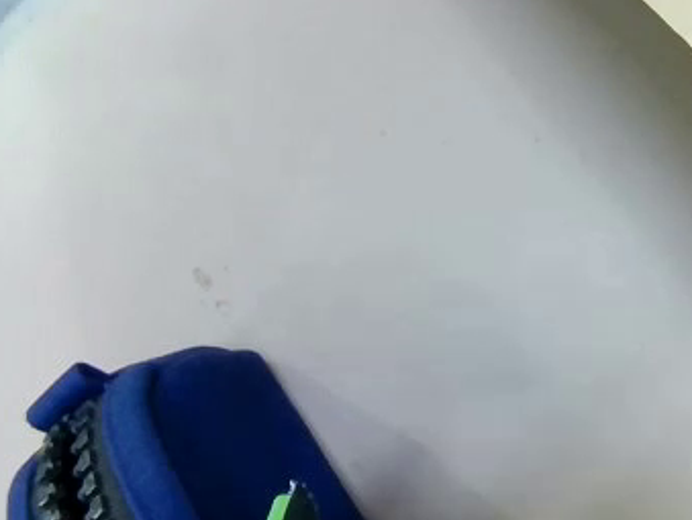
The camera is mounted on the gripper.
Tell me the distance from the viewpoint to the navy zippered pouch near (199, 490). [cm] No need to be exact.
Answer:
19 centimeters
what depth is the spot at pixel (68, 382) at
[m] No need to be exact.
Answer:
0.21 meters
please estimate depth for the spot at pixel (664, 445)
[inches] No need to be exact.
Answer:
9 inches
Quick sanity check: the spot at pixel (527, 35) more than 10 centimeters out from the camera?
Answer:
Yes
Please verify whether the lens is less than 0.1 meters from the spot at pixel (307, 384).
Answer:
No
